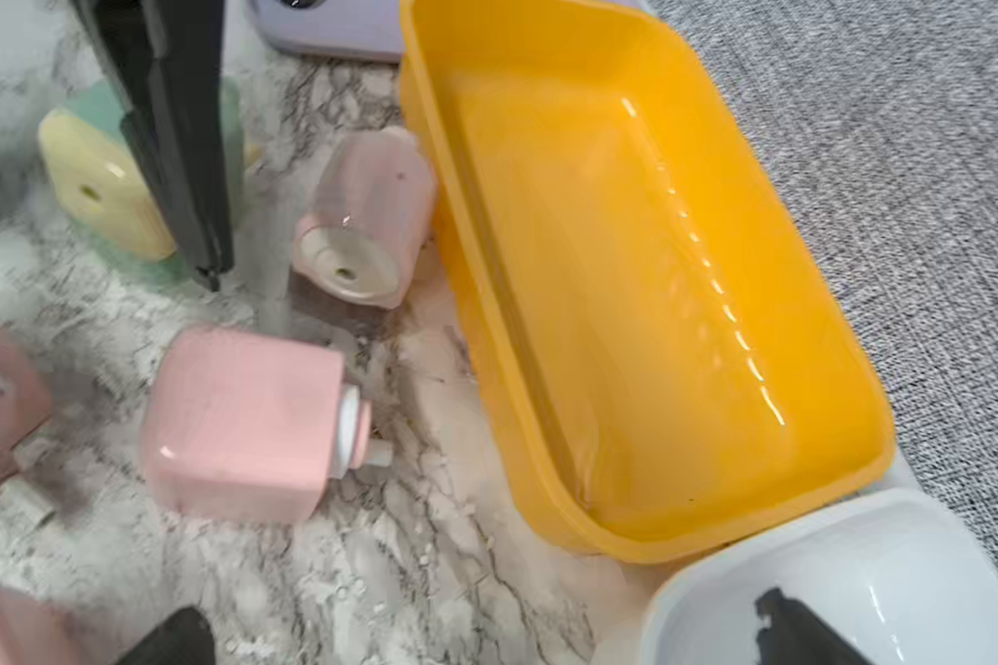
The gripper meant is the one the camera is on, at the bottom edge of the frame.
**Question:** Measure the sideways offset of the pink sharpener at (258, 424) from the jaws. (in metres) Number only. Use signs: + is right.
**Answer:** -0.083

**Question:** How far forward must the end effector still travel before its fingertips draw level with the pink sharpener at (258, 424) (metres)? Number only.
**Answer:** 0.101

